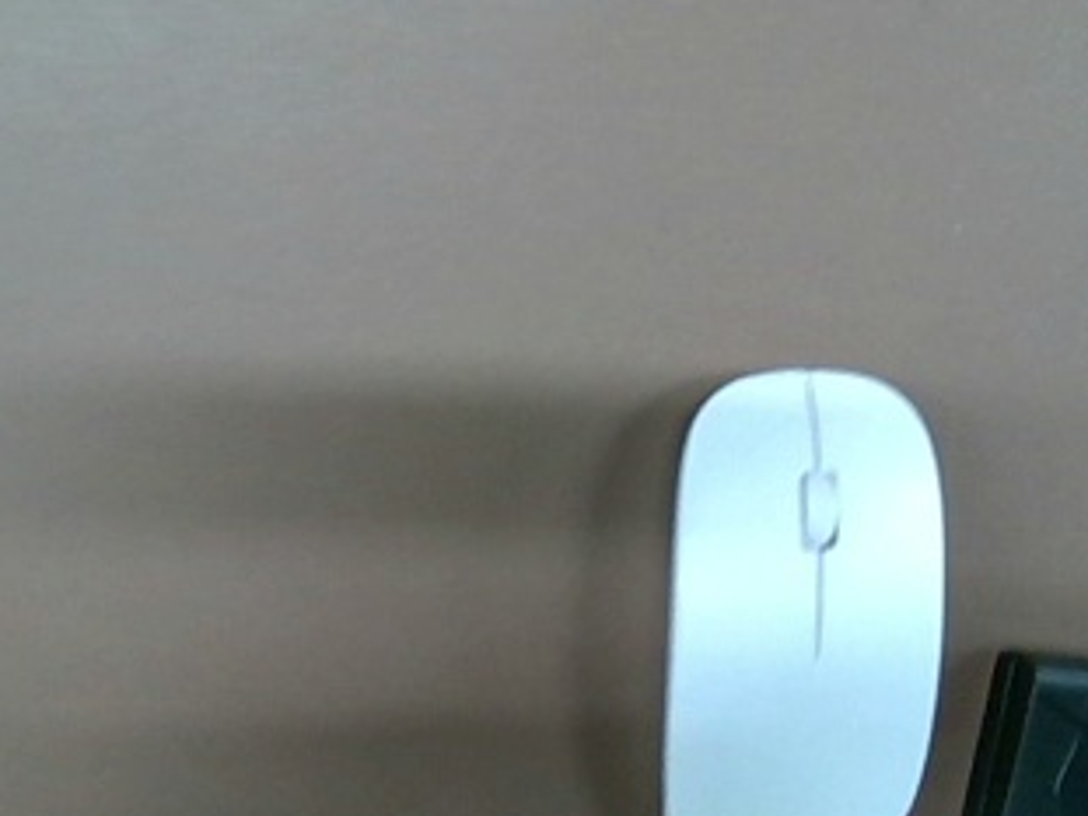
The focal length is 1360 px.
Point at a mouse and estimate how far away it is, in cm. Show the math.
Location: (813, 534)
Opposite edges: (673, 618), (942, 631)
Size in pixels = √((942 − 673)² + (631 − 618)²) = 269 px
Actual size ≈ 5.8 cm
Distance from the camera = focal length × actual size ÷ size in pixels = 1360 × 5.8 ÷ 269 = 29.3 cm
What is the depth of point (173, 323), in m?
0.273
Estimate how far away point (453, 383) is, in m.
0.284
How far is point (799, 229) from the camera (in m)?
0.288
